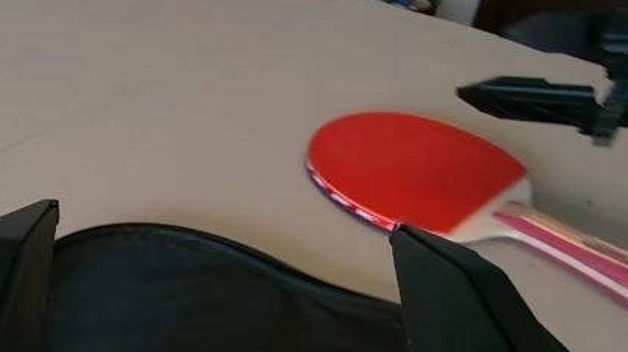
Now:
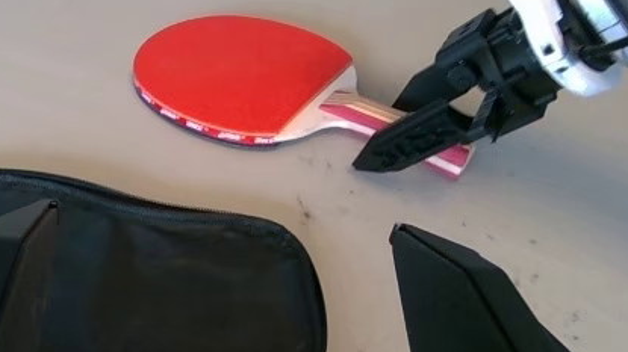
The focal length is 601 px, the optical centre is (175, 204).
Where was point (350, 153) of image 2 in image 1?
[524, 266]
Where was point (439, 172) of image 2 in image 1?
[620, 300]
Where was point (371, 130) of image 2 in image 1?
[546, 246]
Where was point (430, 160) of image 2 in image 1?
[611, 287]
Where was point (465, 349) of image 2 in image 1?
on the gripper
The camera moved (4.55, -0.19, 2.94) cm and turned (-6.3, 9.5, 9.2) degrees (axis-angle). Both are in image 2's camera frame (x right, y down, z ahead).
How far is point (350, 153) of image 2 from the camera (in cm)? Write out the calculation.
In image 1: (524, 266)
Lens distortion: small
With the camera's turn undone = (524, 266) rotated by (6.3, -9.5, -9.2) degrees = (401, 153)
Parallax in x = 401 − 350 = 51 px
Pixels from centre = 401 − 175 = 226 px
Depth = (focal length × move right − pixels from centre × move ahead) ÷ parallax = (601 × 4.55 − 226 × 2.94) ÷ 51 = (2734.55 − 664.44) ÷ 51 = 2070.11 ÷ 51 = 40.6 cm
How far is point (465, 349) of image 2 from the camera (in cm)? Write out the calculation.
In image 1: it moves with the camera, so can't triangulate
Depth by eye ≈ 9.7 cm
